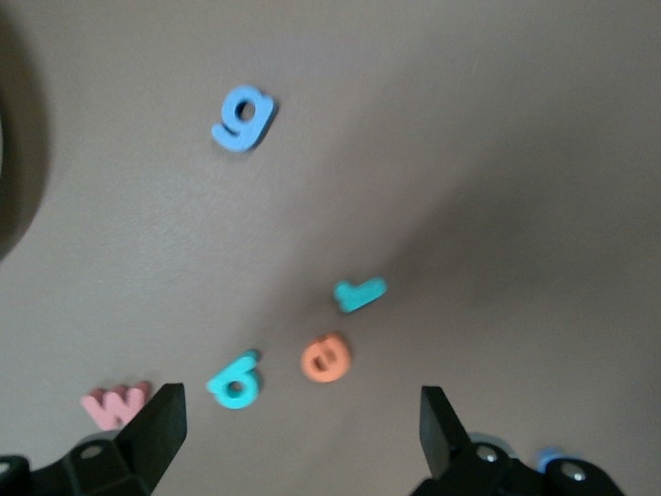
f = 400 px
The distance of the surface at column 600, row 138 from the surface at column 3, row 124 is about 324 mm.
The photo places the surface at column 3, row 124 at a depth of 214 mm.
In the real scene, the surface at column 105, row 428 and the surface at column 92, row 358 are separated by 42 mm, point to point.
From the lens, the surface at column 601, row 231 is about 224 mm away.
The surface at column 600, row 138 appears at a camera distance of 216 mm.
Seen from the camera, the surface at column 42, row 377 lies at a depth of 236 mm.
